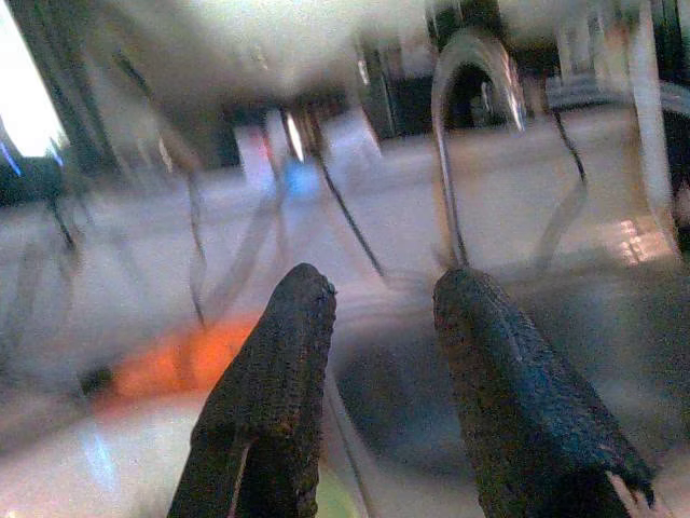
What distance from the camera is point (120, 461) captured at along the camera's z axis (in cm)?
23.5

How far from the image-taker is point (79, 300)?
57.6 centimetres

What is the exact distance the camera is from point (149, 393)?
0.376m

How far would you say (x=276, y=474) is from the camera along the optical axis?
61 millimetres

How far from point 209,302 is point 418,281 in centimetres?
30.2

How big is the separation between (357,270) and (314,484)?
1.871 ft

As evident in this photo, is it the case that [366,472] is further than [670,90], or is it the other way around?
[670,90]

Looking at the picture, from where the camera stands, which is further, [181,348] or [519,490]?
[181,348]

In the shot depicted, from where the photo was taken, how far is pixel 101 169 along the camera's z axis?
0.611m

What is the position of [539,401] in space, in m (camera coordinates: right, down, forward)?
(0.026, 0.020, 0.060)

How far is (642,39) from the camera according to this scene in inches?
23.73

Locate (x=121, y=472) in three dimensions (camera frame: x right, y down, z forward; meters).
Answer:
(-0.122, 0.113, 0.232)

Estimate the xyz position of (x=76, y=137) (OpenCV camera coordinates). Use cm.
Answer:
(-38.5, -17.3, 60.7)

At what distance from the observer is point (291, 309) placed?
0.081m

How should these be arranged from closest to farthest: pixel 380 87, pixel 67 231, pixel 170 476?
pixel 170 476
pixel 67 231
pixel 380 87

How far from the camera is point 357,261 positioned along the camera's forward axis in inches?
25.17

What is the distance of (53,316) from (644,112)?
86.7cm

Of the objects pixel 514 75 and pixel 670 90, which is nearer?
pixel 514 75

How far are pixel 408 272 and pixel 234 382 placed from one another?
1.959ft

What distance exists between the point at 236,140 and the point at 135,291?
263 mm

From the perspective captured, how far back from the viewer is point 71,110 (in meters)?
0.608

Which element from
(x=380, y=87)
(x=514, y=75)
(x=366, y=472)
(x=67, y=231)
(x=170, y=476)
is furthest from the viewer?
(x=380, y=87)

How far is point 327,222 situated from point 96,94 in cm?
38.3
